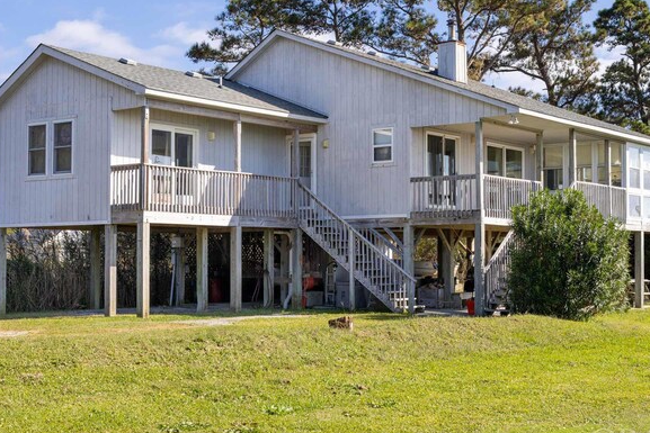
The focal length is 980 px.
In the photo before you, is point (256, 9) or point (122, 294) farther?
point (256, 9)

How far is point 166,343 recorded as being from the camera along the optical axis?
47.3 ft

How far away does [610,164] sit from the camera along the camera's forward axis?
92.9 ft

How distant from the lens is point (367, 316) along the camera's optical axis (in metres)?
20.8

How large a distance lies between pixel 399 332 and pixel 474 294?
6.32 meters

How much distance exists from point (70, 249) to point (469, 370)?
14.6m

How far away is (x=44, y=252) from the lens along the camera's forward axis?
1029 inches

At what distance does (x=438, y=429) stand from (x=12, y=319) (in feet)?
41.1

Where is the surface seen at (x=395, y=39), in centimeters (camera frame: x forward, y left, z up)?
(4094, -296, 738)

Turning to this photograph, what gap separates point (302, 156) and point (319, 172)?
0.78 m

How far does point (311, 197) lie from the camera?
24908 mm

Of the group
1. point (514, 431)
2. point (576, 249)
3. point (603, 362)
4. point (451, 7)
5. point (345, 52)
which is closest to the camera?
point (514, 431)

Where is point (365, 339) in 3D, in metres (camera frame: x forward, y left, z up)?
(16.23, -0.67, -2.03)

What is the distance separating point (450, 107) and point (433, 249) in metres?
15.2

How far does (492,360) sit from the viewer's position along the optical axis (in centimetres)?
1592

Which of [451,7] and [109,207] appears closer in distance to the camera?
[109,207]

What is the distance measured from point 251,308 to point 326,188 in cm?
386

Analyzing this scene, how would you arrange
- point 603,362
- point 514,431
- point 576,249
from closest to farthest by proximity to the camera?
point 514,431
point 603,362
point 576,249

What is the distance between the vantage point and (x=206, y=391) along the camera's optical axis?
12536mm

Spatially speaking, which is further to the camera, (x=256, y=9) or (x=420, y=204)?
(x=256, y=9)

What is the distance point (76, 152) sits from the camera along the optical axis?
22.1 metres

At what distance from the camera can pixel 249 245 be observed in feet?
93.9

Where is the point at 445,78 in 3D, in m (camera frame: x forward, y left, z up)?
(26.05, -3.20, 3.68)
